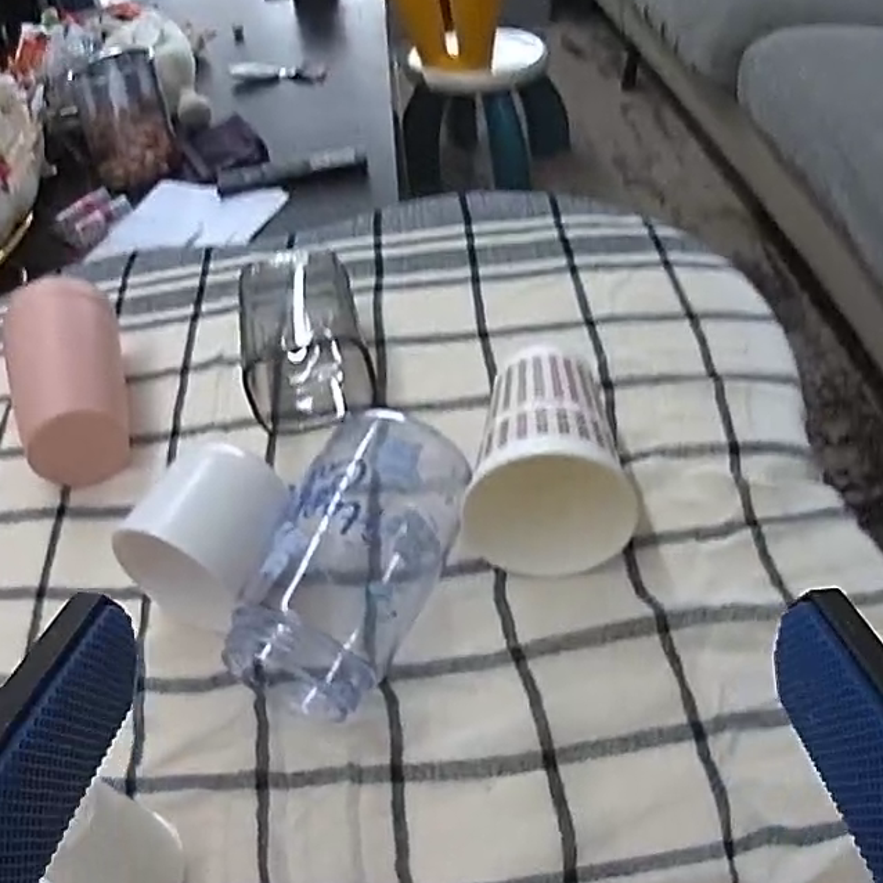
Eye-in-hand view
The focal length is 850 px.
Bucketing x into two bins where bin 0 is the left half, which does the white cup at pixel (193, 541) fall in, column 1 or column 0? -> Column 0.
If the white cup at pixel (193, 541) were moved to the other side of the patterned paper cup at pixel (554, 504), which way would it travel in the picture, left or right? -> Right.
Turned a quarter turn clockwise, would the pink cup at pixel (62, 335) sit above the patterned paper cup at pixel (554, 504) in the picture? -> Yes.
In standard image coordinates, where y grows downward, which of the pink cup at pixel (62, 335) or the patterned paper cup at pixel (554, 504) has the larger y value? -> The patterned paper cup.
